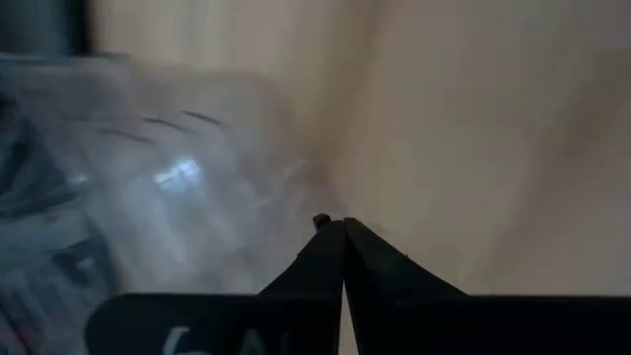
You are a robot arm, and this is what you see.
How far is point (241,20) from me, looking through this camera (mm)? 220 mm
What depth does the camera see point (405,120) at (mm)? 198 mm
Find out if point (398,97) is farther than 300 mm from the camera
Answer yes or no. no
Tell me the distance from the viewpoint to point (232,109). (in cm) 24.2 cm
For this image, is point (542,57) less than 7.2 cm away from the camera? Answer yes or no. no
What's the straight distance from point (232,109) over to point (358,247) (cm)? 19.0 cm
